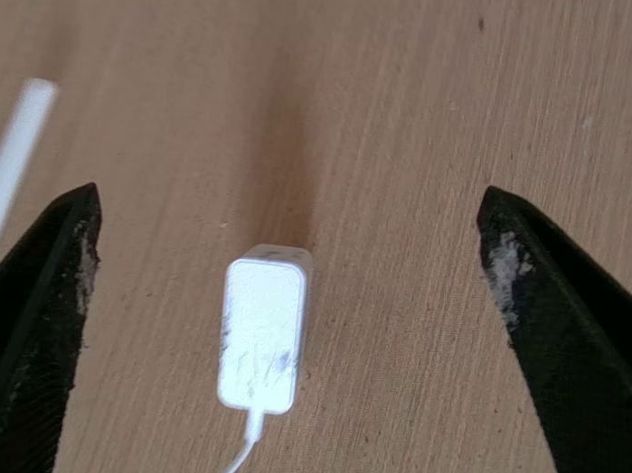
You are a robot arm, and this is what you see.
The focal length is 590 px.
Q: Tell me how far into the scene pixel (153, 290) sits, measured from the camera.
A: Roughly 26.8 cm
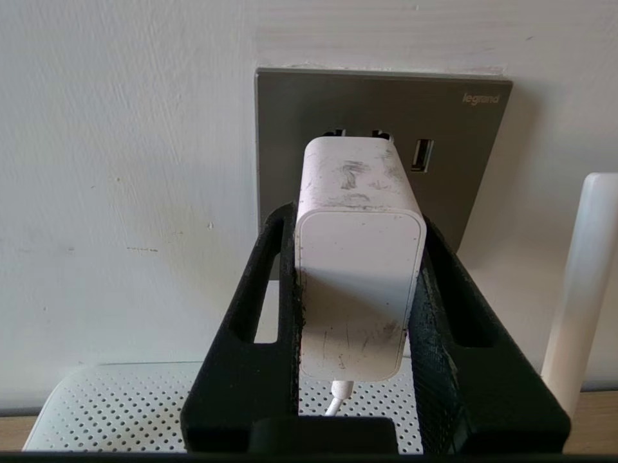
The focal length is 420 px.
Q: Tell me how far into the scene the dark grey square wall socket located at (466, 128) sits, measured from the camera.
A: Roughly 15.6 cm
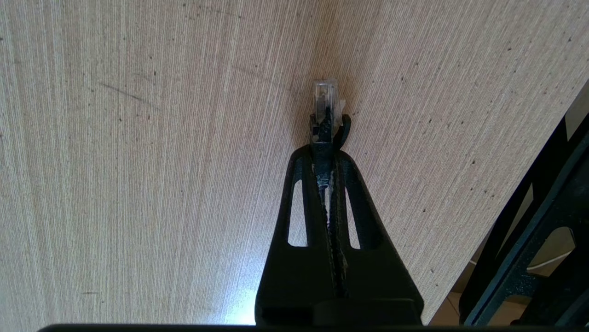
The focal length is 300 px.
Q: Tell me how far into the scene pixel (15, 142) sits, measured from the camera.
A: Roughly 11.5 cm
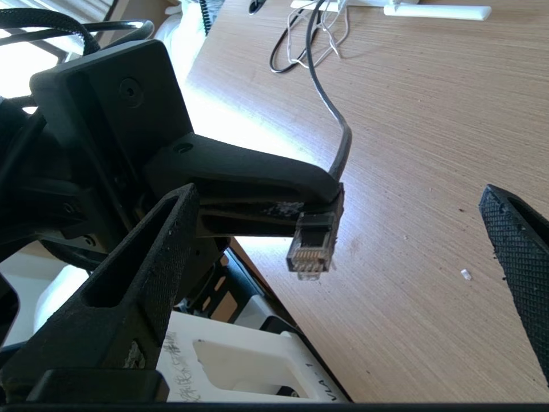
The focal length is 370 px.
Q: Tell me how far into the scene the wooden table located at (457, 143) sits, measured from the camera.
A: Roughly 38.1 cm
